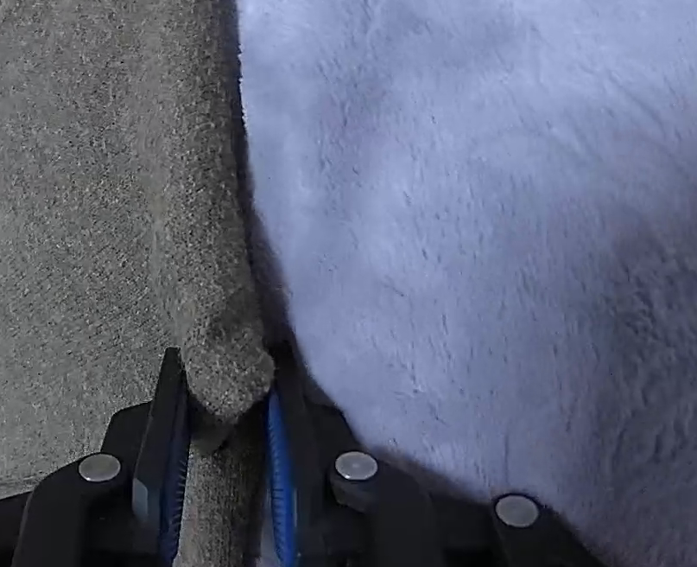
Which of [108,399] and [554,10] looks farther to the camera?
[108,399]

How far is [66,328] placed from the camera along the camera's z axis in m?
0.123

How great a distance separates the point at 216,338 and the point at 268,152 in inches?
1.47

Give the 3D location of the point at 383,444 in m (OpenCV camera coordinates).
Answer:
(0.007, 0.028, 0.089)

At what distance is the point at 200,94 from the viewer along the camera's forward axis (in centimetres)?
10.0

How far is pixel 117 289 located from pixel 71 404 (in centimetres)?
3.7

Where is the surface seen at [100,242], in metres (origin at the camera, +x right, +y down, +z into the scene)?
(-0.058, -0.009, 0.115)

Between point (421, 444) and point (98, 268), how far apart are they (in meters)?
0.084

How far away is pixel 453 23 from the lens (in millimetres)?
81

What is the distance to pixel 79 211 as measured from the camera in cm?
11.9

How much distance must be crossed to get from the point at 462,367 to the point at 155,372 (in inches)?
2.56

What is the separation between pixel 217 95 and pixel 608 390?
3.53 inches

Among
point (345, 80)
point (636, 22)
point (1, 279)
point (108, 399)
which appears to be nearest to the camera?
point (636, 22)

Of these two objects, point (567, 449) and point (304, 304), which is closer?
point (567, 449)

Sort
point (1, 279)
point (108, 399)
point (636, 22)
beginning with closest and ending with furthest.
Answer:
point (636, 22), point (108, 399), point (1, 279)

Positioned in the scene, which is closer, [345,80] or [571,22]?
[571,22]

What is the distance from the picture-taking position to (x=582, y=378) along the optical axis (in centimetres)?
7.3

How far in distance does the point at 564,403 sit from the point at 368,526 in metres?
0.033

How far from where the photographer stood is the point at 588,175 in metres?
0.072

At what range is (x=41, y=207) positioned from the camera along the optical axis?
0.126 meters

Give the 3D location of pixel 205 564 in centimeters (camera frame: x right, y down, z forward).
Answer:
(-2.8, 6.3, 10.3)

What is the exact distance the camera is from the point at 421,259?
87 mm

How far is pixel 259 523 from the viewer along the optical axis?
106mm
